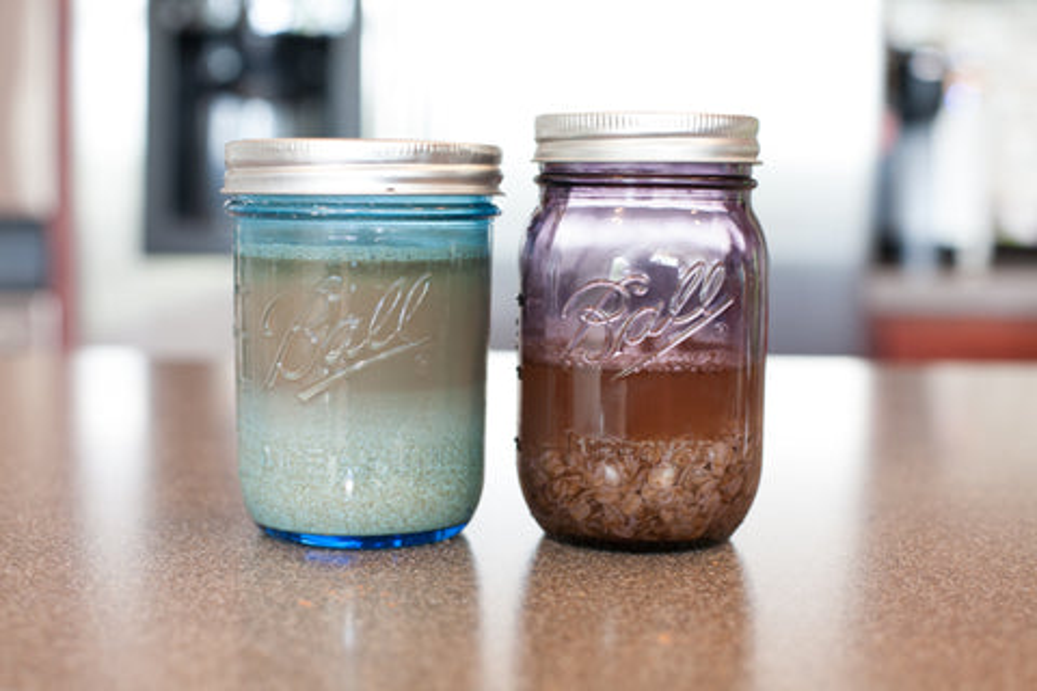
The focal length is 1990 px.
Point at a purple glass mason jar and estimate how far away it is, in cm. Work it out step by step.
Position in the image: (644, 329)
Edges: (636, 545), (649, 113)
Apparent span = √((649 - 636)² + (545 - 113)²) = 432 px
Actual span ≈ 13.5 cm
Depth = focal length × actual span / apparent span = 1990 × 13.5 / 432 = 62.2 cm
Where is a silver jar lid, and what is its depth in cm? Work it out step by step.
Position in the image: (359, 167)
Edges: (227, 165), (500, 169)
Apparent span = √((500 - 227)² + (169 - 165)²) = 273 px
Actual span ≈ 8.4 cm
Depth = focal length × actual span / apparent span = 1990 × 8.4 / 273 = 61.2 cm
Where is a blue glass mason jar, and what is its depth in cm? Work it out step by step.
Position in the image: (359, 333)
Edges: (359, 143), (359, 545)
Apparent span = 545 - 143 = 402 px
Actual span ≈ 12.6 cm
Depth = focal length × actual span / apparent span = 1990 × 12.6 / 402 = 62.4 cm
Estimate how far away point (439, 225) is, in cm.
62.6
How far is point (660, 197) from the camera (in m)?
0.621
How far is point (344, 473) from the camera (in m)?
0.620
